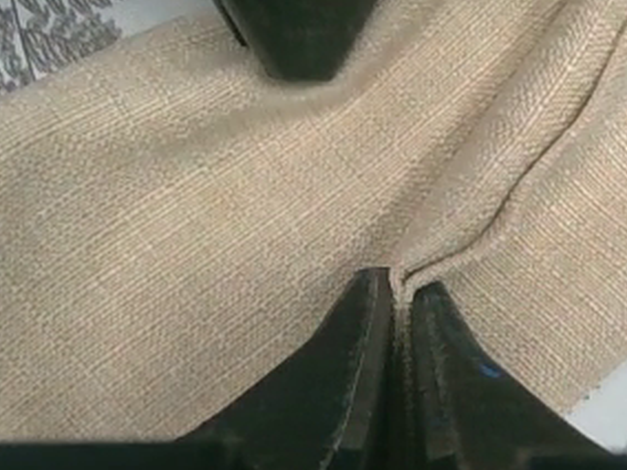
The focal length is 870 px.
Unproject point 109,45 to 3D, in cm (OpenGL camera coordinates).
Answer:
(-3.3, 3.1, -14.6)

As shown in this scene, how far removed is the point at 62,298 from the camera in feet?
0.474

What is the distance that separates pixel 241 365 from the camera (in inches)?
5.90

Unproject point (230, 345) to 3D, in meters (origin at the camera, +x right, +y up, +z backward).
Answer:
(-0.013, -0.018, -0.149)

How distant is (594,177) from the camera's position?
14.5 centimetres

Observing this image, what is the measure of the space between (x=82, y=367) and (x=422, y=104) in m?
0.071

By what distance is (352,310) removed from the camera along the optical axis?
0.402ft

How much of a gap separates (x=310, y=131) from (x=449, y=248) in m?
0.031

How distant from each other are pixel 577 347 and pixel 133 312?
0.076 metres

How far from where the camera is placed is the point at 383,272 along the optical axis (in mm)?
143

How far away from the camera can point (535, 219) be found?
14.5 centimetres

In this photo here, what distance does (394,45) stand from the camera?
14.8 centimetres

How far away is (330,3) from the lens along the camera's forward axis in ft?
0.411

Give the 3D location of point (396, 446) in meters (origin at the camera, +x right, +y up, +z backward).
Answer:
(0.011, -0.027, -0.113)

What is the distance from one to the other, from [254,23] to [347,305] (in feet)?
0.138

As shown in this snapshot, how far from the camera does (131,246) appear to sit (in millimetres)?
146

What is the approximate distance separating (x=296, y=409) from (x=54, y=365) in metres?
0.069
